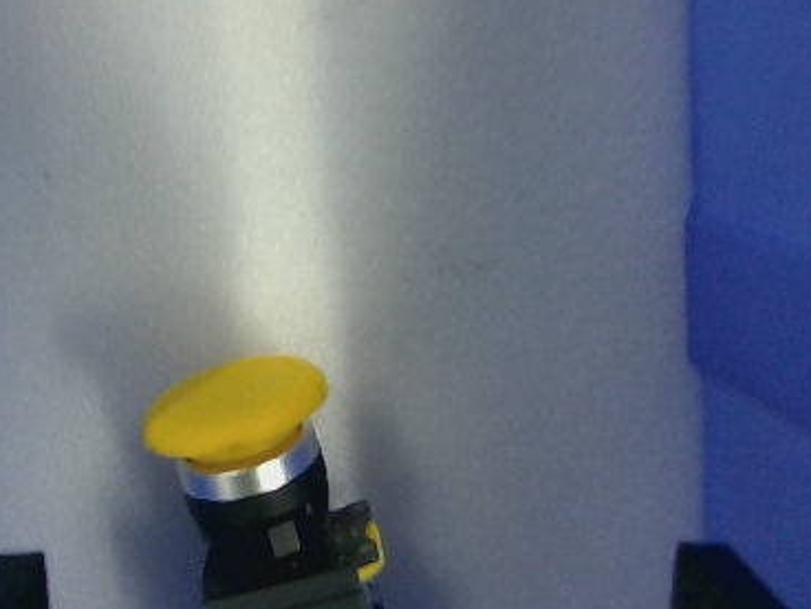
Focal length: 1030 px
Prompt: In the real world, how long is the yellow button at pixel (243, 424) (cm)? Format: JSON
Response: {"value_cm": 4.0}

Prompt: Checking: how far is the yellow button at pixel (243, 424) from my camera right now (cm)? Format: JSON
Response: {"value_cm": 20.3}

